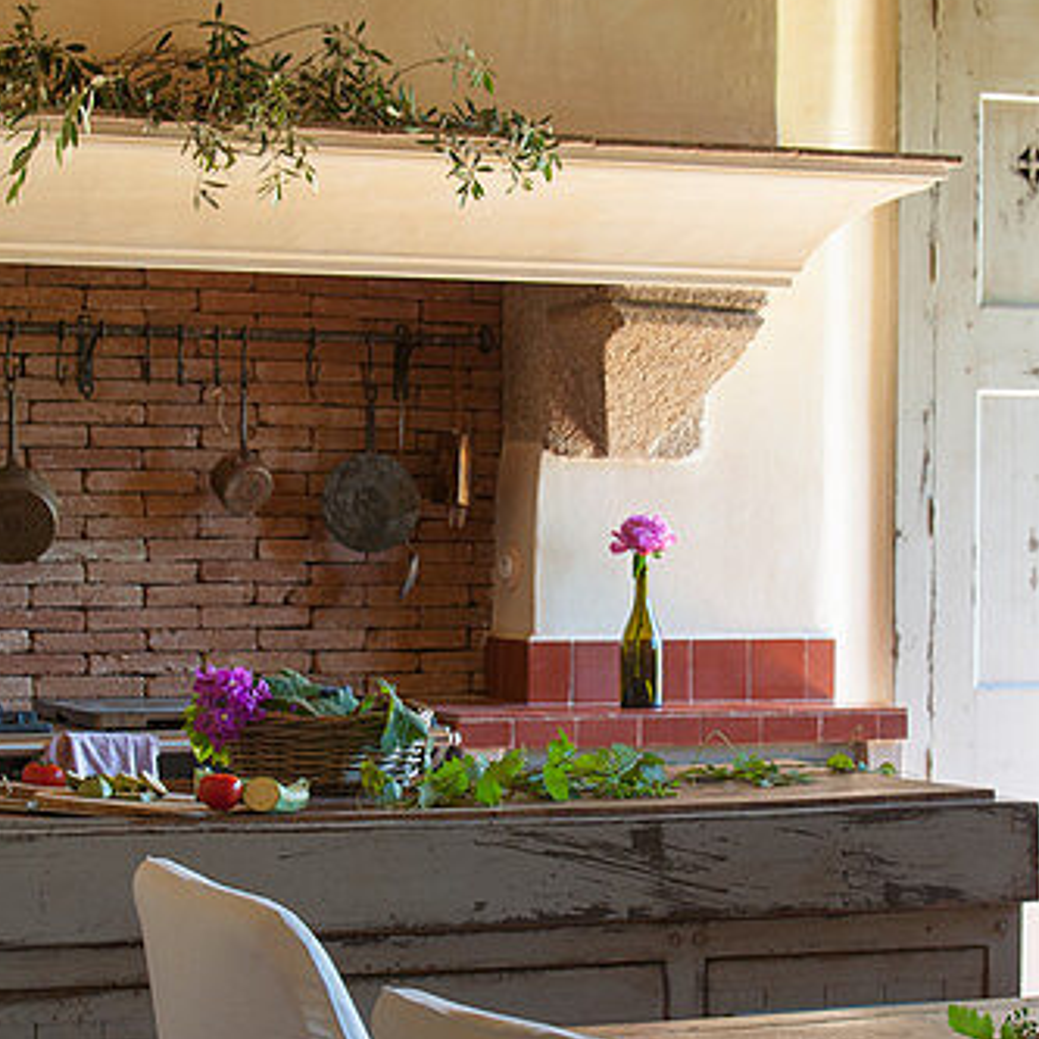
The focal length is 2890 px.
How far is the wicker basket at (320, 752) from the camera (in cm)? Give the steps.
Opposite edges: (230, 756), (387, 751)
Physical size ≈ 22.4 cm
Apparent size = √((387 − 230)² + (756 − 751)²) = 157 px
Depth = focal length × physical size ÷ apparent size = 2890 × 22.4 ÷ 157 = 412.3 cm
